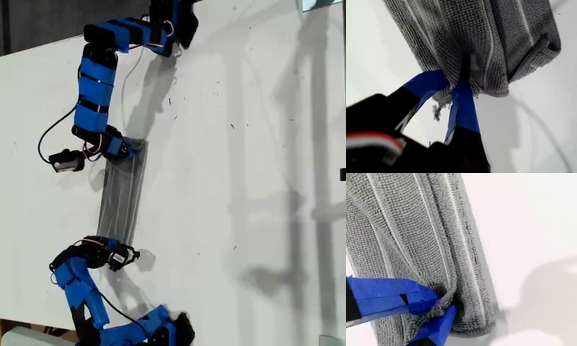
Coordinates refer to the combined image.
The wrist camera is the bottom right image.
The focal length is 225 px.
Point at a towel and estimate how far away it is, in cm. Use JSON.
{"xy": [396, 225], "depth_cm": 14.0}
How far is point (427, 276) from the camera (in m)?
0.14
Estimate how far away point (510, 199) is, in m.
0.14
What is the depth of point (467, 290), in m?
0.14
